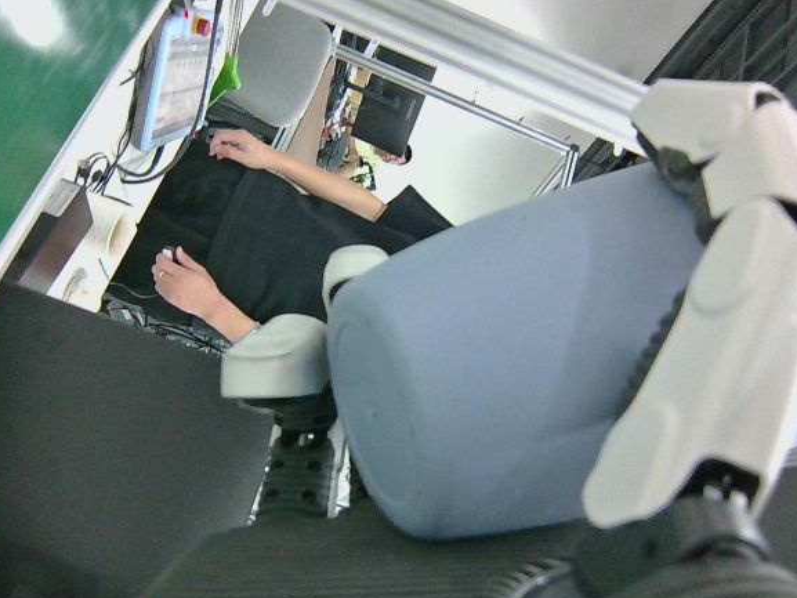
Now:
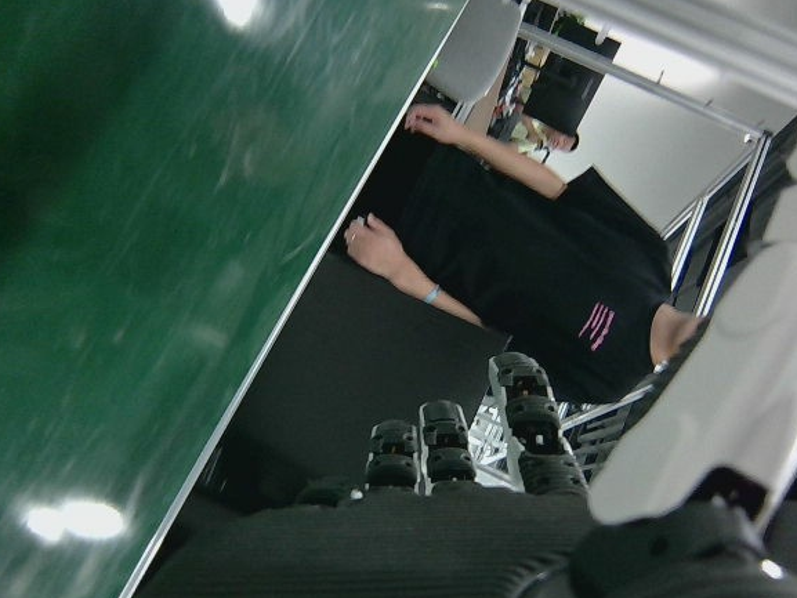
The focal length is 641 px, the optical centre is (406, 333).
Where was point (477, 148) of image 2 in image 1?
[289, 172]
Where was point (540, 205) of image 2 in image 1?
[361, 227]
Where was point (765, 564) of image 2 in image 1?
on the gripper
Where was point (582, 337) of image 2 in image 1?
hidden
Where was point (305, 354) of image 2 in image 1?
[62, 428]
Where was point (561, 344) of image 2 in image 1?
hidden
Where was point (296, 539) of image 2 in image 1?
on the gripper
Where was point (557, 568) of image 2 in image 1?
on the gripper
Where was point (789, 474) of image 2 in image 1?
on the gripper
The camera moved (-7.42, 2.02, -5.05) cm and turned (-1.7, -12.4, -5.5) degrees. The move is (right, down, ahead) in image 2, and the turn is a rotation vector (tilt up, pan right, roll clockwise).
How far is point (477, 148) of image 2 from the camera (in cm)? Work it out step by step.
Match in image 1: (289, 172)
Lens distortion: small
With the camera's turn undone = (289, 172) rotated by (1.7, 12.4, 5.5) degrees = (445, 150)
Disparity in x = 445 - 477 = -32 px
Pixels from centre = 445 - 406 = 39 px
Depth = (focal length × move right - pixels from centre × move ahead) / disparity = (641 × (-7.42) - 39 × (-5.05)) / (-32) = (-4756.22 - (-196.95)) / (-32) = -4559.27 / (-32) = 142.5 cm
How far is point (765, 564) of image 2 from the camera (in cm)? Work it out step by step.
Match in image 1: it moves with the camera, so can't triangulate
Depth ≈ 6.5 cm
